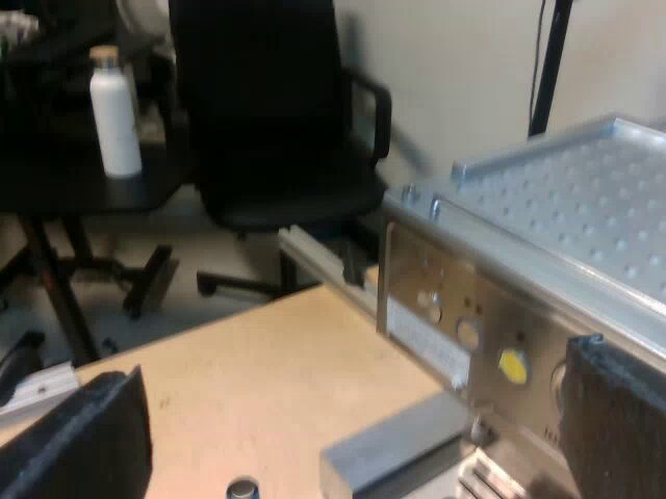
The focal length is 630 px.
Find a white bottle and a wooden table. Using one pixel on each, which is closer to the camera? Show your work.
White bottle: at (114, 109), depth ≈ 124.7 cm
Wooden table: at (271, 374), depth ≈ 70.4 cm
Depths: 70.4 < 124.7
Answer: wooden table
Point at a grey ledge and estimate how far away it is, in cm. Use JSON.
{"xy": [395, 447], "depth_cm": 55.0}
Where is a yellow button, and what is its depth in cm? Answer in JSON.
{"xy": [512, 364], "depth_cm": 31.0}
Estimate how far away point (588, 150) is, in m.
0.421
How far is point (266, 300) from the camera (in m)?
2.053
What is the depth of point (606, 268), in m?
0.291
